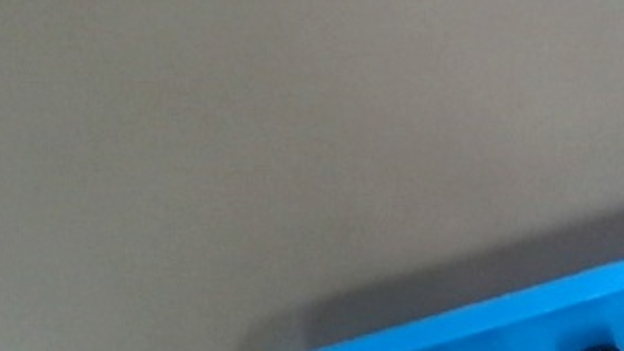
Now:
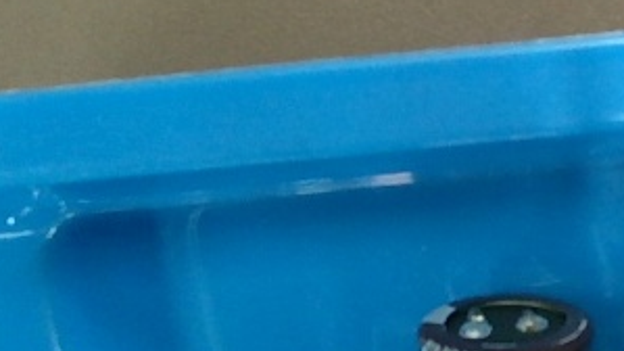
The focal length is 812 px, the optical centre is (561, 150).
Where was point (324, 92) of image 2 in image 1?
[392, 339]
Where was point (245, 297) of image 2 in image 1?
out of view
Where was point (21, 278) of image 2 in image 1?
out of view
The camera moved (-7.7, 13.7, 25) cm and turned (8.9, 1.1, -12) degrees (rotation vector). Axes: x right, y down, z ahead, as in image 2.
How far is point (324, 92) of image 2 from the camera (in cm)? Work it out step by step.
Match in image 1: (392, 339)
Lens distortion: small
With the camera's turn undone = (392, 339) rotated by (-8.9, -1.1, 12) degrees = (316, 434)
Disparity in y = 434 - 92 = 342 px
Pixels from centre = 434 - 150 = 284 px
Depth = (focal length · move down - pixels from centre · move ahead) / disparity = (812 · 13.7 - 284 · 25) / 342 = (11124.4 - 7100) / 342 = 4024.4 / 342 = 11.8 cm
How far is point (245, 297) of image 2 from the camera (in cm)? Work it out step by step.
Match in image 1: out of view, so can't triangulate
Estimated depth ≈ 15.4 cm
